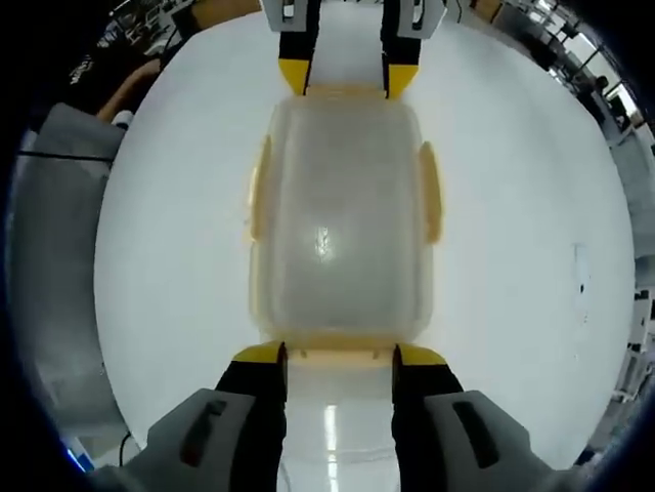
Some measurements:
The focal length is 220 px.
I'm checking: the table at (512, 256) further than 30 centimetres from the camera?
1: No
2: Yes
1

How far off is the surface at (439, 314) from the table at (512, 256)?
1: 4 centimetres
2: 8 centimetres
2

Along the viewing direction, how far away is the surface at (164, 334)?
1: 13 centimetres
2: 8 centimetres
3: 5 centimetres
1

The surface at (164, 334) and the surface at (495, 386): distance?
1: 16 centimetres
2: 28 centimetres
2

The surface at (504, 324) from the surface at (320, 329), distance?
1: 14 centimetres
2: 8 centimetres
1

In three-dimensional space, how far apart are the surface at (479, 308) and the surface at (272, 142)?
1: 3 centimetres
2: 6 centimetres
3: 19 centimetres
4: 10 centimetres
3

